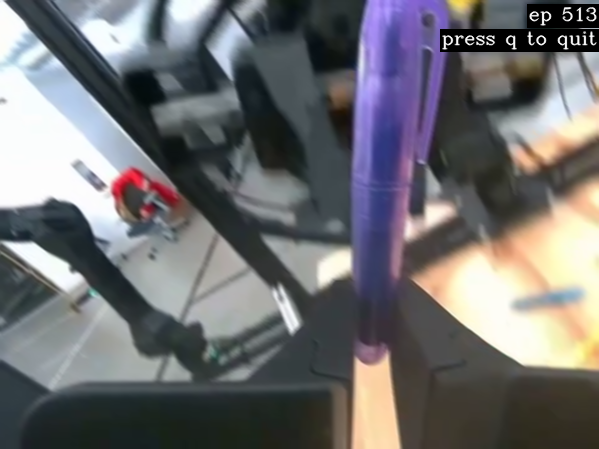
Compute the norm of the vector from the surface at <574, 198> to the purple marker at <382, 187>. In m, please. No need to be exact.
I'd say 0.6 meters.
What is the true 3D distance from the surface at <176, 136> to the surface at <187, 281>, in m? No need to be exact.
I get 3.7 meters.
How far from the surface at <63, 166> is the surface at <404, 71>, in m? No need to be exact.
Best guess: 5.6 meters.
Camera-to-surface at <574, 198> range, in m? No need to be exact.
0.6 meters from the camera.
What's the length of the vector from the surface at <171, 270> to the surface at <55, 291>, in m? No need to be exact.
My estimate is 2.2 meters.
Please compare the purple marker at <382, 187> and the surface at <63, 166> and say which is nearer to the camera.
Going with the purple marker at <382, 187>.
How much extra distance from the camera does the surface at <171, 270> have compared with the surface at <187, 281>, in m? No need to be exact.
It's 0.6 meters deeper.
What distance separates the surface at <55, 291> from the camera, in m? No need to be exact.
I'd say 5.4 meters.
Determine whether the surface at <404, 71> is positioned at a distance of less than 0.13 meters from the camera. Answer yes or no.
yes
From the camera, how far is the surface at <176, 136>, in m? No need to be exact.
Estimated at 0.2 meters.
